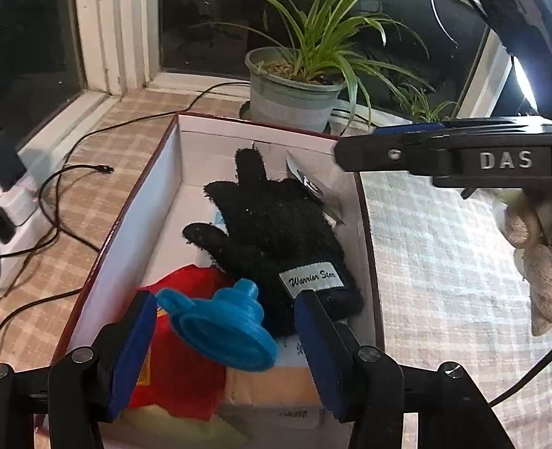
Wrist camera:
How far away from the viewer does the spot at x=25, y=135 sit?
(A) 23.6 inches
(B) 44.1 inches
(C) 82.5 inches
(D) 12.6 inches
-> (D) 12.6 inches
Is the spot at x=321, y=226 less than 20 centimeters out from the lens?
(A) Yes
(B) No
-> (B) No
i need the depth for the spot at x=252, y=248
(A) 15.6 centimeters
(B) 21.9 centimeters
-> (B) 21.9 centimeters
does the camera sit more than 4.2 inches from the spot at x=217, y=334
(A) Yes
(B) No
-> (A) Yes
